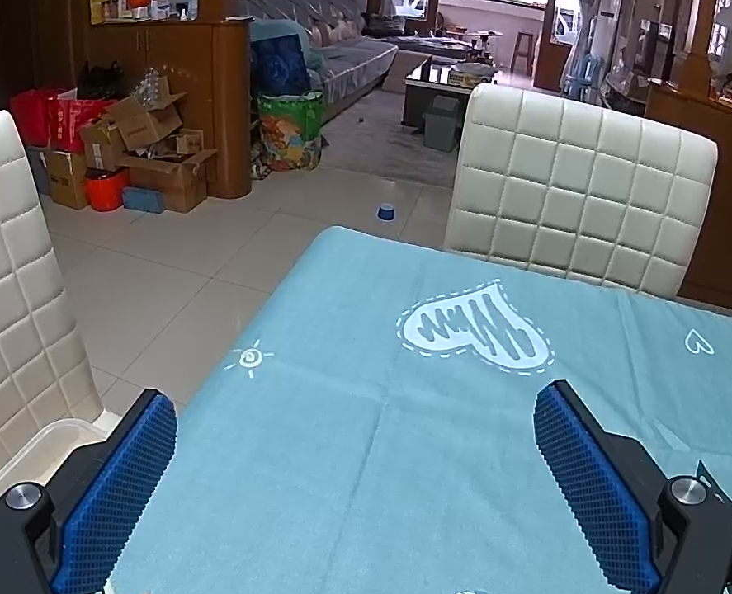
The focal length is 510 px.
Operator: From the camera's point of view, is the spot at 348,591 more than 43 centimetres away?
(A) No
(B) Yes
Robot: (A) No
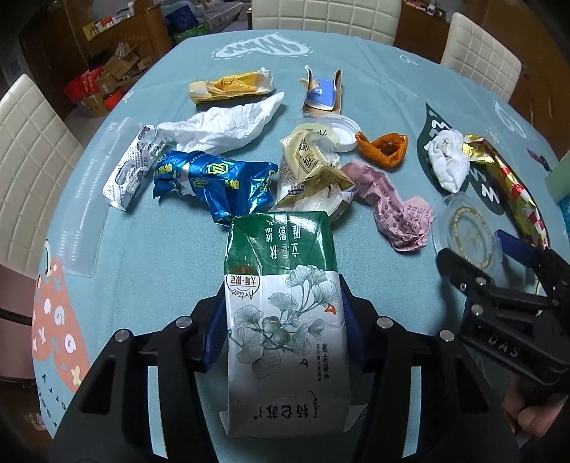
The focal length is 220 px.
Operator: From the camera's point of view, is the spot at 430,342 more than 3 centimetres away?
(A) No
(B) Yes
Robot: (B) Yes
